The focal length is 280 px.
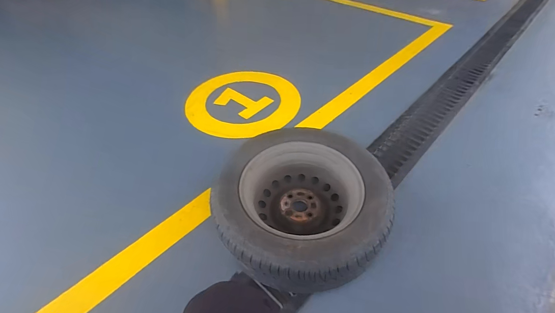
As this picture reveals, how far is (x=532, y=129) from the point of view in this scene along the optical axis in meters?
1.265

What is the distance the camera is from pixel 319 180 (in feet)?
3.475

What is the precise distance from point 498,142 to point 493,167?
17.0 cm

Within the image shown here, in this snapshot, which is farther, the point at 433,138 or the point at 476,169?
the point at 433,138

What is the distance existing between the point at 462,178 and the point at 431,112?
407 millimetres

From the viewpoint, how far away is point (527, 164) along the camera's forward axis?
108.4 centimetres

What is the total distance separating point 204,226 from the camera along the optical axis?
952mm

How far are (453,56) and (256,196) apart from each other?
5.288 feet

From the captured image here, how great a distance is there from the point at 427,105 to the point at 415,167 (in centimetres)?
45.1

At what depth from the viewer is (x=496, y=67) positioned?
168.4 cm

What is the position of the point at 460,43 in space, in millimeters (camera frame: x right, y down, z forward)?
(1242, -765, 1923)

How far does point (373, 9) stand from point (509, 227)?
214.1cm

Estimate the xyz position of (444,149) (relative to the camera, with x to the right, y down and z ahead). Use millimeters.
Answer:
(698, -29, 1181)

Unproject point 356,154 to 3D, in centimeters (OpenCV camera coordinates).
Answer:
(26.9, -0.6, 96.1)

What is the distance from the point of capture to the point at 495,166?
109.9 centimetres

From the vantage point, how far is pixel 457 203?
3.360 ft

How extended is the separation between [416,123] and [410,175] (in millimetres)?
336

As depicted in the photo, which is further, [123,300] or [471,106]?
[471,106]

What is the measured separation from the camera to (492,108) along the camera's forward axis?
54.12 inches

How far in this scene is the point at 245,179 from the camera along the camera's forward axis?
912 millimetres

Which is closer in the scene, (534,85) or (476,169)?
(476,169)

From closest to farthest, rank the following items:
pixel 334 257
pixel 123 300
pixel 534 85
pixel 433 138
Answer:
pixel 334 257 < pixel 123 300 < pixel 433 138 < pixel 534 85

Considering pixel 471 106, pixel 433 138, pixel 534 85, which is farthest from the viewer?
pixel 534 85
